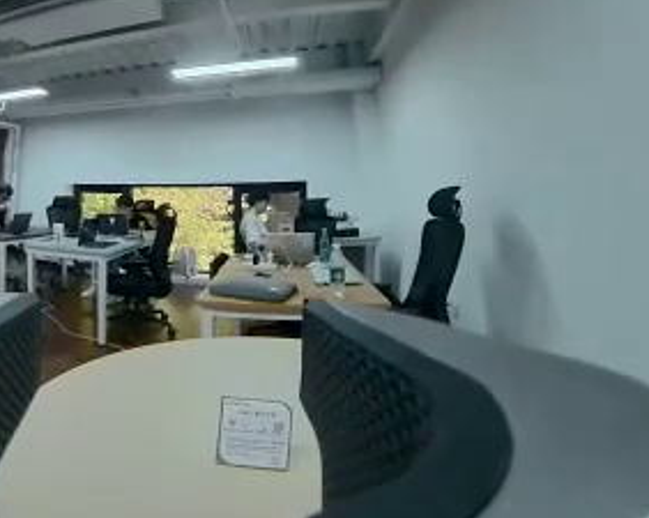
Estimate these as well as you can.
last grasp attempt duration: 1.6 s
Prompt: Is it the spot @ x=256, y=433 or the point at x=286, y=12 that's farther from the camera?
Response: point at x=286, y=12

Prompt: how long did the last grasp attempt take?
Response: The last grasp attempt took 1.6 s.

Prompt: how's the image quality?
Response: Blurry and low-res

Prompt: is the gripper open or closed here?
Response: I can't tell, since no gripper is clearly visible in the photo.

Prompt: Say the depth of the point at x=127, y=385. Measure in centimetres. Leave out the unit.
Response: 73

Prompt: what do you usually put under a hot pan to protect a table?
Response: A trivet

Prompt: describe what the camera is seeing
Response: An office with desks, black chairs and a few people working, seen past a pale round-edged table with a small printed card on it.

